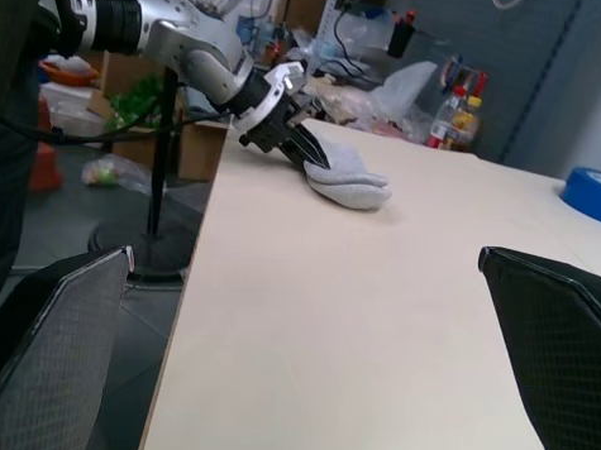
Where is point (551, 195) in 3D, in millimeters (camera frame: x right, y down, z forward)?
(370, -45, 746)

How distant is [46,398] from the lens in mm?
66

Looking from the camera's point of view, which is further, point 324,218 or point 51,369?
point 324,218

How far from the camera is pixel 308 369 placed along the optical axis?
28.4cm

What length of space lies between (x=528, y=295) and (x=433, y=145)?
1117 mm

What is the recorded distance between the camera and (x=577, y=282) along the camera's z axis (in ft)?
0.255

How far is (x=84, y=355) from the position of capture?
79 millimetres

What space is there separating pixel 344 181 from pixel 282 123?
0.281 feet

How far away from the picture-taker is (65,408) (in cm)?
7.2

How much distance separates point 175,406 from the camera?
0.238 metres

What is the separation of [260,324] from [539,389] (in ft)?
0.767

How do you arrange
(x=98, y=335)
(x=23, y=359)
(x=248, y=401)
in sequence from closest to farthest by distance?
1. (x=23, y=359)
2. (x=98, y=335)
3. (x=248, y=401)

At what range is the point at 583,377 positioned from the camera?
74 millimetres

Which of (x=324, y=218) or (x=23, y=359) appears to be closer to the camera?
(x=23, y=359)

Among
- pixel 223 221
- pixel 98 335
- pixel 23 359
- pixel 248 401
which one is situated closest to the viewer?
pixel 23 359

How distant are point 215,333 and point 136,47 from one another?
27.7cm

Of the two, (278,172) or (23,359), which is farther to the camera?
(278,172)

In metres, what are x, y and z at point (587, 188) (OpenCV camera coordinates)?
(0.404, -0.051, 0.710)

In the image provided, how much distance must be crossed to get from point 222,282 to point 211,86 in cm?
21.6

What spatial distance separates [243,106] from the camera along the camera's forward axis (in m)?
0.481

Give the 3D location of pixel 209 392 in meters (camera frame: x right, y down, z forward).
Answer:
(-0.046, 0.084, 0.250)

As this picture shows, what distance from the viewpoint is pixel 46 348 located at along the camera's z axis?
0.217 ft
